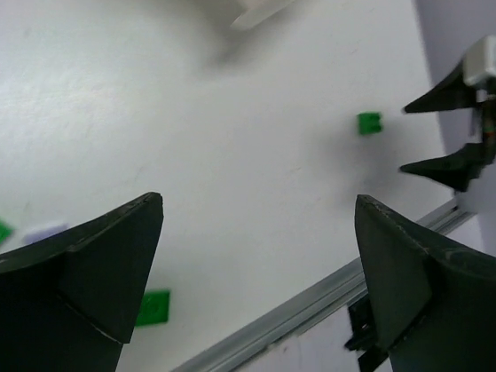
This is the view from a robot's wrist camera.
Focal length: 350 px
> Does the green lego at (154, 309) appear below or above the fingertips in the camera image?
Below
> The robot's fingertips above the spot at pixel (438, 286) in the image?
Yes
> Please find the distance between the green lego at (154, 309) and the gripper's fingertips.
About 0.252 meters
